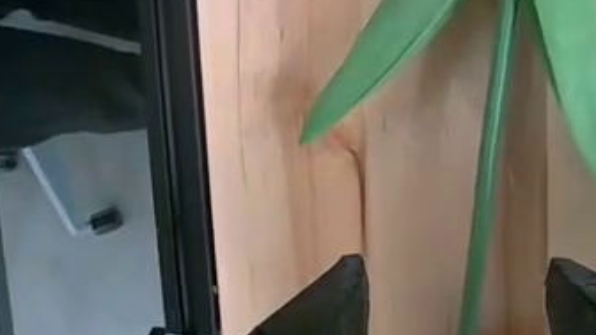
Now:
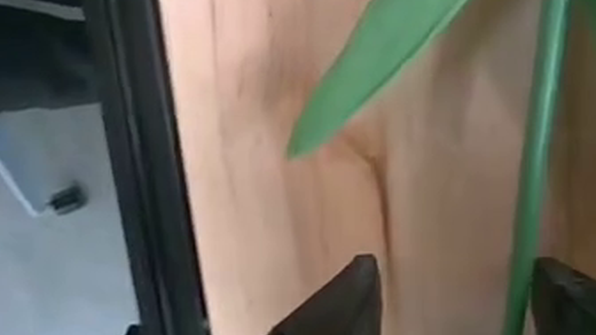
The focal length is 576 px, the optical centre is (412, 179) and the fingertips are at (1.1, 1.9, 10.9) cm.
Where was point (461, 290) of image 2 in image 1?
[421, 261]
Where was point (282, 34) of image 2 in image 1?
[290, 54]
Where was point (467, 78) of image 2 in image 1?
[427, 91]
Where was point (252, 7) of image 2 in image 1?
[268, 33]
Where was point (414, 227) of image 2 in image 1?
[385, 208]
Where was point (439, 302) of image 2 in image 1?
[403, 272]
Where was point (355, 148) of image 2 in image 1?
[341, 142]
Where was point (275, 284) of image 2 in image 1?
[273, 257]
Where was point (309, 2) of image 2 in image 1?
[310, 30]
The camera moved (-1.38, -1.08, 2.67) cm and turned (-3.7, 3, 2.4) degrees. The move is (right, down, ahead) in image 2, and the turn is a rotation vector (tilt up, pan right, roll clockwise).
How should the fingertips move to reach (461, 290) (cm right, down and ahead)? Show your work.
Match in image 1: (421, 261)
Lens distortion: small
With the camera's turn undone = (421, 261) rotated by (3.7, -3, -2.4) degrees = (394, 224)
Disparity in x = 394 - 461 = -67 px
Pixels from centre = 394 - 412 = -18 px
Depth = (focal length × move right - pixels from centre × move ahead) / disparity = (576 × (-1.38) - (-18) × 2.67) / (-67) = (-794.88 - (-48.06)) / (-67) = -746.82 / (-67) = 11.1 cm
Right of the camera = (x - centre x) × depth / focal length = (461 - 412) × 11.1 / 576 = 0.9 cm
Down from the camera = (y - centre y) × depth / focal length = (290 - 179) × 11.1 / 576 = 2.1 cm
From the fingertips = (right, down, depth) - fingertips = (0.9, 2.1, 11.1) - (1.1, 1.9, 10.9) = (-0.2, 0.2, 0.2) cm
Is that point where the fingertips would close? yes
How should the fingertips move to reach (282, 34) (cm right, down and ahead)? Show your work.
Match in image 1: (290, 54)
Lens distortion: small
With the camera's turn undone = (290, 54) rotated by (3.7, -3, -2.4) degrees = (250, 19)
Disparity in x = 250 - 282 = -32 px
Pixels from centre = 250 - 412 = -162 px
Depth = (focal length × move right - pixels from centre × move ahead) / disparity = (576 × (-1.38) - (-162) × 2.67) / (-32) = (-794.88 - (-432.54)) / (-32) = -362.34 / (-32) = 11.3 cm
Right of the camera = (x - centre x) × depth / focal length = (282 - 412) × 11.3 / 576 = -2.6 cm
Down from the camera = (y - centre y) × depth / focal length = (34 - 179) × 11.3 / 576 = -2.8 cm
From the fingertips = (right, down, depth) - fingertips = (-2.6, -2.8, 11.3) - (1.1, 1.9, 10.9) = (-3.7, -4.7, 0.4) cm
Is that point where the fingertips would close? no
